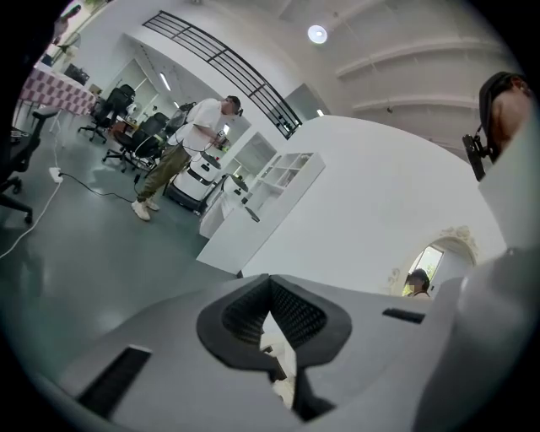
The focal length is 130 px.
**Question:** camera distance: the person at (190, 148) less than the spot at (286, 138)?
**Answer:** yes

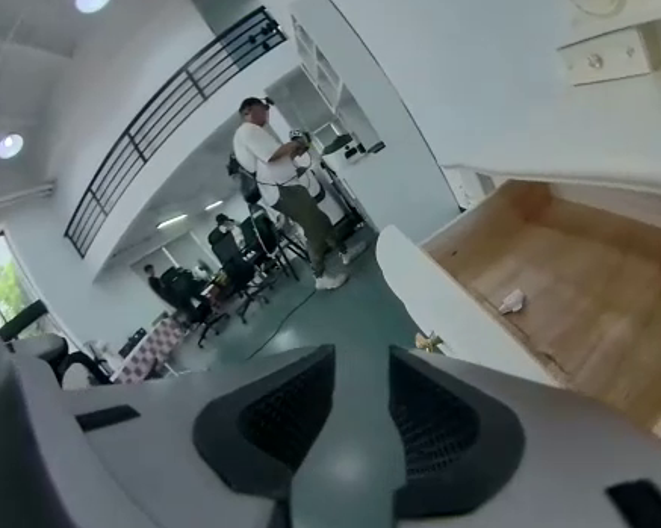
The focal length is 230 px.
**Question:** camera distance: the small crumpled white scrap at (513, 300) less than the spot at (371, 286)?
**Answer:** yes

